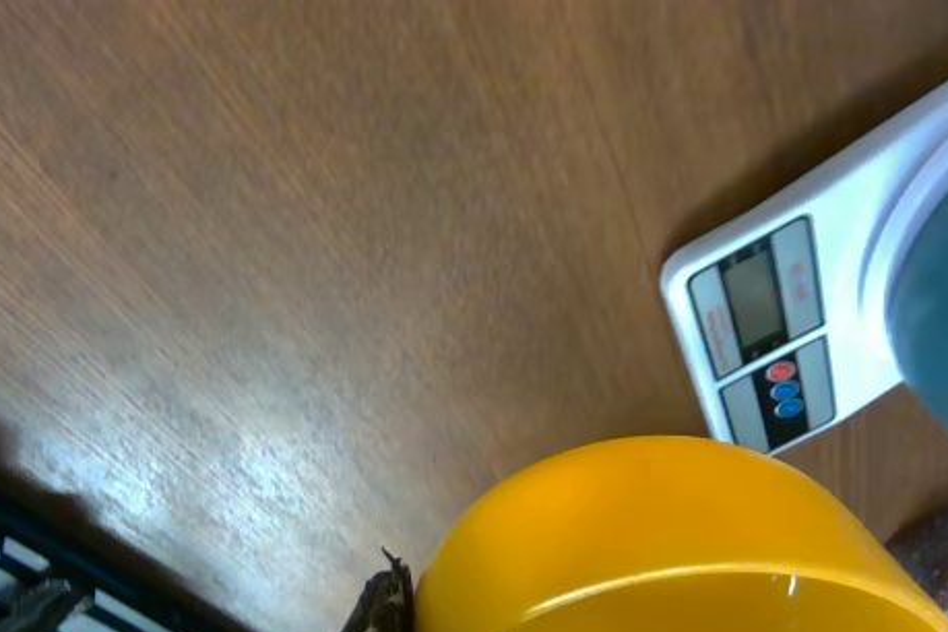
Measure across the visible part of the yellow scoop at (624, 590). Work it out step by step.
Physical span ≈ 5.6 cm
Edge pixels: (418, 590), (920, 590)
Apparent span = 920 - 418 = 502 px
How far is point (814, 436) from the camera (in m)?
0.399
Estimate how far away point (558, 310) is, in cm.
28.4
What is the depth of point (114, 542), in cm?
27.6
